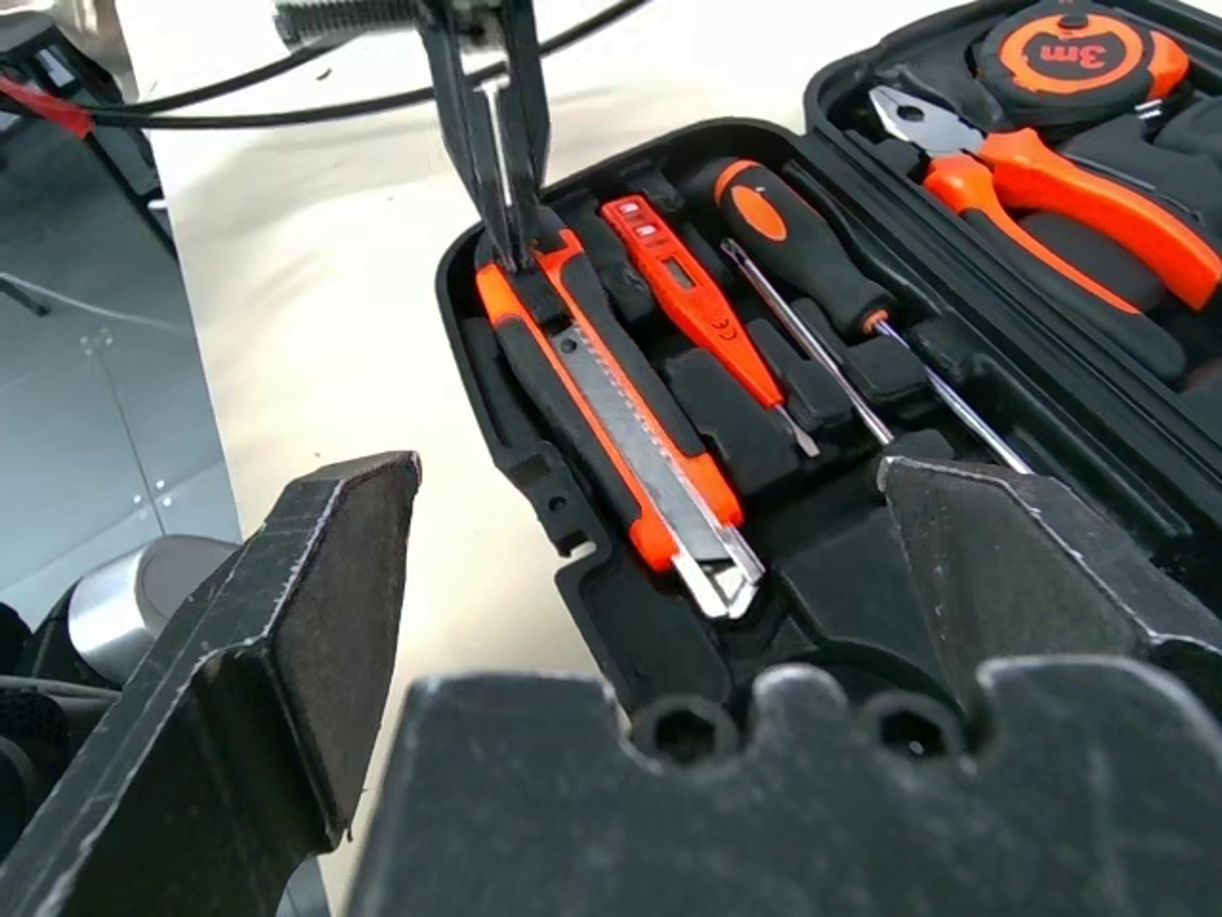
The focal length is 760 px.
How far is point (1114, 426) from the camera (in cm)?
18.6
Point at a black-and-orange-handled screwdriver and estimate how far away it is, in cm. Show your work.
Location: (697, 306)
Edge pixels: (695, 343), (734, 311)
Size in pixels = √((734 − 695)² + (343 − 311)²) = 50 px
True size ≈ 1.6 cm
Distance = focal length × true size ÷ size in pixels = 760 × 1.6 ÷ 50 = 24.3 cm
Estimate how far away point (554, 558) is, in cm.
21.9
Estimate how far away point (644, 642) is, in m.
0.18
